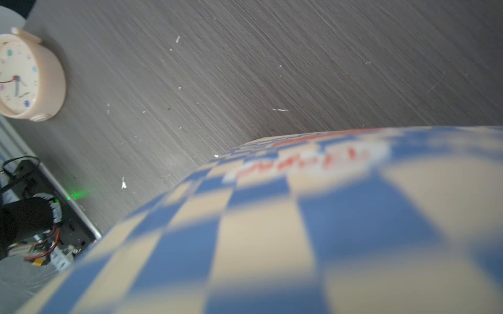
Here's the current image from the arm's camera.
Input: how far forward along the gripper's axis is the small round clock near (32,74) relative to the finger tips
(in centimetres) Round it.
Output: Around 25 cm to go.
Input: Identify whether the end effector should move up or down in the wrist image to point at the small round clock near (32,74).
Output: The answer is up.
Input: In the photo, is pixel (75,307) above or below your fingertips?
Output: Pixel (75,307) appears below the fingertips in the photo.
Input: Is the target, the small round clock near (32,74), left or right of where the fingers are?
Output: Left, I think.
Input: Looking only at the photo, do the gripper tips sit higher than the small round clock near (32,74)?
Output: No.
